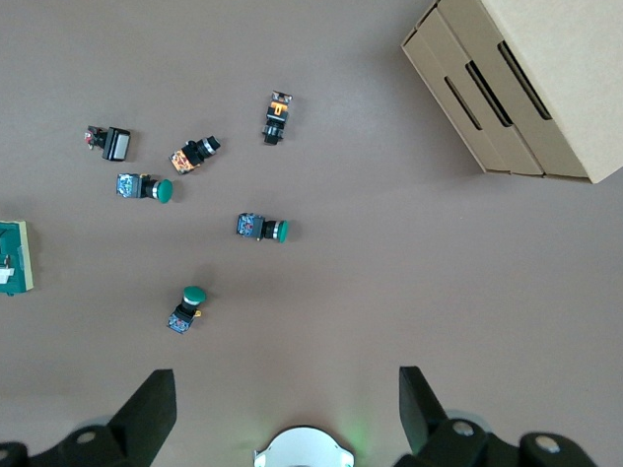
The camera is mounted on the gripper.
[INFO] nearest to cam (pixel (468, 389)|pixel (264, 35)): pixel (264, 35)
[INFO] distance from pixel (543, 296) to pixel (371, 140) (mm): 406
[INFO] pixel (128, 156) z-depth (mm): 616
